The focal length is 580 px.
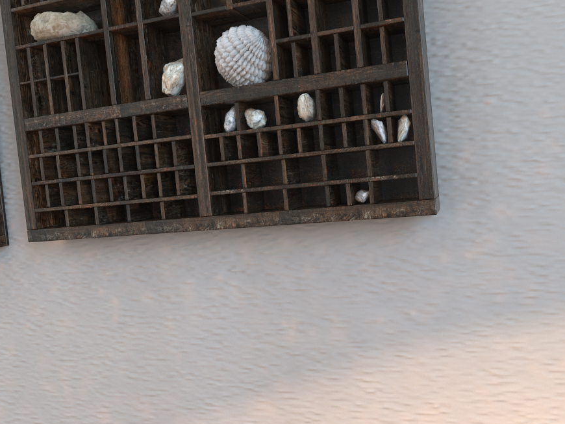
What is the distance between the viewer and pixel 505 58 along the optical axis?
1.83 feet

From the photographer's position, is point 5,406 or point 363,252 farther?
point 5,406

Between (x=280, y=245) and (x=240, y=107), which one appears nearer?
(x=240, y=107)

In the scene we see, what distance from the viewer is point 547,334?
21.9 inches

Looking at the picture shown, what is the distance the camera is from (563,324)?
552mm

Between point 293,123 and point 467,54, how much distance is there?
0.61 feet

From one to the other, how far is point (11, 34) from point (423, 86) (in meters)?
0.47

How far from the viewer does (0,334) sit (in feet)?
2.53

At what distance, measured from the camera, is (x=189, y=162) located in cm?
64

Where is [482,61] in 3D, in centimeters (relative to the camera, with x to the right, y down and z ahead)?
(20, -15, 57)

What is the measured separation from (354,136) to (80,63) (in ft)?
1.03

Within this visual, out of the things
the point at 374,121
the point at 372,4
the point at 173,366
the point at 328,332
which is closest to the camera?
the point at 374,121

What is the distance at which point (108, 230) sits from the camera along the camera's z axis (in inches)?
25.3

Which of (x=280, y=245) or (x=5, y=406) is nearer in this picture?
(x=280, y=245)

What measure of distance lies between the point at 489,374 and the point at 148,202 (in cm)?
41

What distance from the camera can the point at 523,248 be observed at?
56 cm

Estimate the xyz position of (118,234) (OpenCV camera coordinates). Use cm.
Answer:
(-18, 3, 64)

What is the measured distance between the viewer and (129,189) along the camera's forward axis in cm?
64

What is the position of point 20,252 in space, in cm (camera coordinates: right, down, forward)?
(-34, 5, 75)

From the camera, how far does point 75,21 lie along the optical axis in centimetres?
64

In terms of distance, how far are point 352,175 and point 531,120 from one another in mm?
180

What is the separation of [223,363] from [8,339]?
1.02 feet

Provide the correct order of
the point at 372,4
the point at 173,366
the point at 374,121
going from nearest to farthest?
1. the point at 374,121
2. the point at 372,4
3. the point at 173,366
